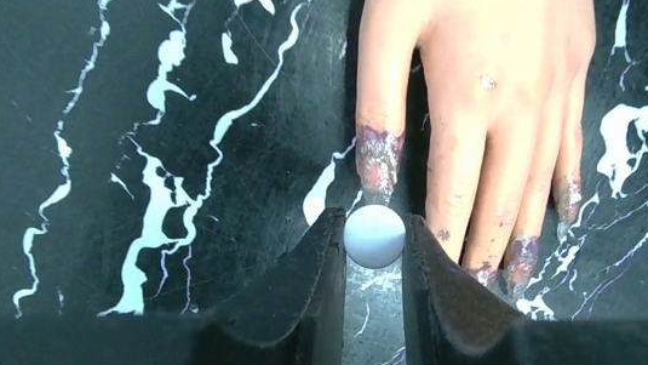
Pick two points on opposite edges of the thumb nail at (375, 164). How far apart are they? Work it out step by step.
Actual size ≈ 1.4 cm
Edges: (357, 164), (398, 166)
Size in pixels = √((398 − 357)² + (166 − 164)²) = 41 px
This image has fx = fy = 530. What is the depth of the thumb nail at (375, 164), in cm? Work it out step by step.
Depth = focal length × actual size ÷ size in pixels = 530 × 1.4 ÷ 41 = 18.1 cm
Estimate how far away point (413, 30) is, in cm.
16.7
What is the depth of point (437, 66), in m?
0.170
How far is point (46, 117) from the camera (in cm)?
18.2
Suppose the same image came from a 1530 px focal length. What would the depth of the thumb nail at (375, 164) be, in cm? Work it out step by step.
Depth = focal length × actual size ÷ size in pixels = 1530 × 1.4 ÷ 41 = 52.2 cm
